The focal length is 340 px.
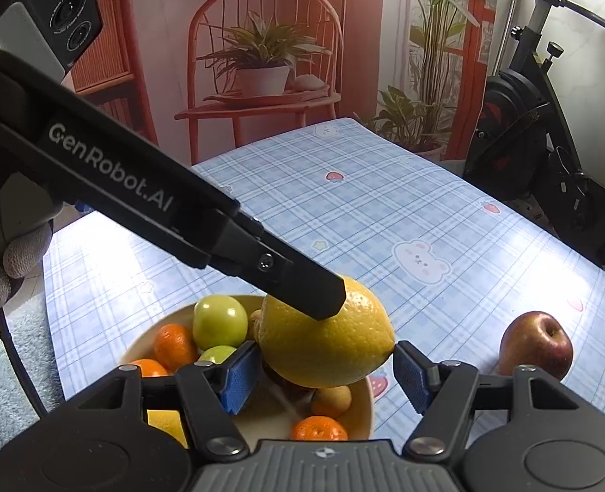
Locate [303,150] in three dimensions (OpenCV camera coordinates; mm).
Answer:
(1, -154, 543)

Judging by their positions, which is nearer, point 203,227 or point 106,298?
point 203,227

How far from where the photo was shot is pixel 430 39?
82.8cm

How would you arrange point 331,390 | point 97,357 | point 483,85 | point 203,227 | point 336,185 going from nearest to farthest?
point 203,227 < point 331,390 < point 97,357 < point 336,185 < point 483,85

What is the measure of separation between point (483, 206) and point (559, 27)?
3.711 feet

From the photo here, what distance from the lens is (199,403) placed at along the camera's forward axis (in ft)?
0.232

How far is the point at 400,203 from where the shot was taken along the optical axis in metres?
0.421

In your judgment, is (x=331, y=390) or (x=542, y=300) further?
(x=542, y=300)

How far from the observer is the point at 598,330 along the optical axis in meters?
0.250

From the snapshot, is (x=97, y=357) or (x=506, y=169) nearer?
(x=97, y=357)

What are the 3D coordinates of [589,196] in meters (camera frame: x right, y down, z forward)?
(0.783, -0.148, 0.699)

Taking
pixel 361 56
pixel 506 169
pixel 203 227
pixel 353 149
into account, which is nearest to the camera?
pixel 203 227

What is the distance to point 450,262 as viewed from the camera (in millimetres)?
337

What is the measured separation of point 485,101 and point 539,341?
3.724 feet

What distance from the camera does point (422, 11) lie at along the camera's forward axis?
0.771 meters

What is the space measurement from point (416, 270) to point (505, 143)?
95.1cm

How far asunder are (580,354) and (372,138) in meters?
0.474

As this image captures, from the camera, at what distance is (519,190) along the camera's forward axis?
99.7cm

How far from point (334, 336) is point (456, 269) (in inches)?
10.13

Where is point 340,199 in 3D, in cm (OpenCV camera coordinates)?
(4.7, -5.9, 43.1)

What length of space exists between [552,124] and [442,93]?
365mm

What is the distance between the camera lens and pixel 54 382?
0.823ft

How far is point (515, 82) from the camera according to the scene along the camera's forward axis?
2.902 feet
